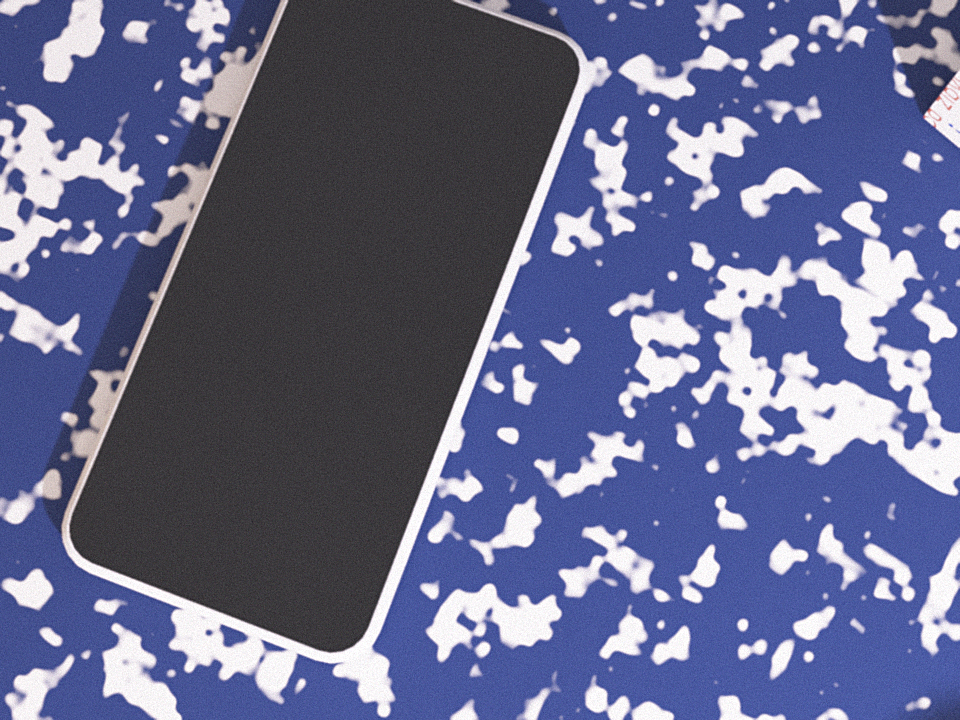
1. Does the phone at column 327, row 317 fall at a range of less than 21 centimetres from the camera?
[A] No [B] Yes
A
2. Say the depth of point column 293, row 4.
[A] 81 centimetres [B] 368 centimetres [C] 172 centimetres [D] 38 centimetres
D
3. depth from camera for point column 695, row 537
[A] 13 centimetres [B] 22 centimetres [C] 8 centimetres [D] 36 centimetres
D
